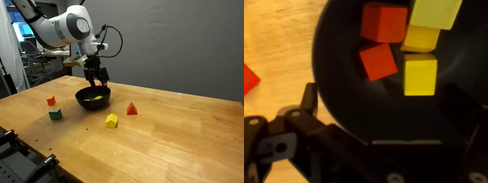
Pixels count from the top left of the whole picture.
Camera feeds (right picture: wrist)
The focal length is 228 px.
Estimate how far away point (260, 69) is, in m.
0.258
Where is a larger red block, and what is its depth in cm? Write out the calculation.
Location: (384, 23)
Edges: (361, 19), (406, 26)
Apparent size = √((406 - 361)² + (26 - 19)²) = 46 px
Real size ≈ 3.7 cm
Distance = focal length × real size / apparent size = 228 × 3.7 / 46 = 18.3 cm
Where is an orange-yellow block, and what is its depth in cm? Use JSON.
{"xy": [422, 38], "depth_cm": 19.5}
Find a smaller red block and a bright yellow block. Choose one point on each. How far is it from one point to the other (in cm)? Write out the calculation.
Smaller red block: at (378, 62), depth ≈ 20.6 cm
Bright yellow block: at (420, 77), depth ≈ 20.4 cm
Gap across the image ≈ 3.9 cm
Depth gap = 20.6 - 20.4 = 0.2 cm
Total distance = √(gap across the image² + depth gap²) = √(3.9² + 0.2²) = 3.9 cm
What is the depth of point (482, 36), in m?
0.195
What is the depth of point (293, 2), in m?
0.222
